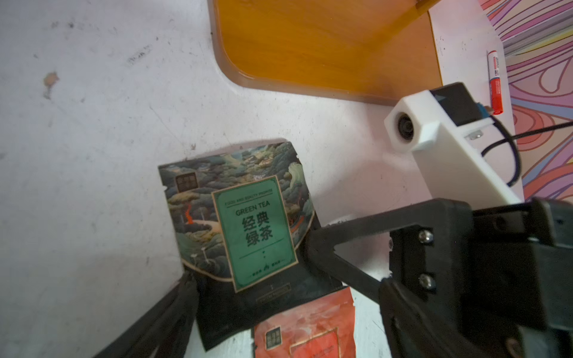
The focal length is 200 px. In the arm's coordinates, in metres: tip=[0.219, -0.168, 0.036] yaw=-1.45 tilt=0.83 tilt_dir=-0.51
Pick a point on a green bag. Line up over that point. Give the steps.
Green bag: at (253, 229)
Where the gripper would land: (268, 278)
Offset right in the image ≈ -0.010 m
Offset up in the image ≈ 0.024 m
Image right, in the arm's axes = (cos(yaw), sin(yaw)) = (cos(-1.45), sin(-1.45)) = (0.121, -0.993)
Image up, in the arm's axes = (-sin(yaw), cos(yaw)) = (0.993, 0.121)
Move = offset right × image right + offset up × image up = -0.010 × (0.121, -0.993) + 0.024 × (0.993, 0.121) = (0.023, 0.013) m
Goal = tip + move = (0.219, -0.168) + (0.023, 0.013) = (0.242, -0.155) m
Distance to move = √(0.023² + 0.013²) = 0.026 m
Lined up already (within 0.02 m)? 0.026 ≥ 0.02, so no
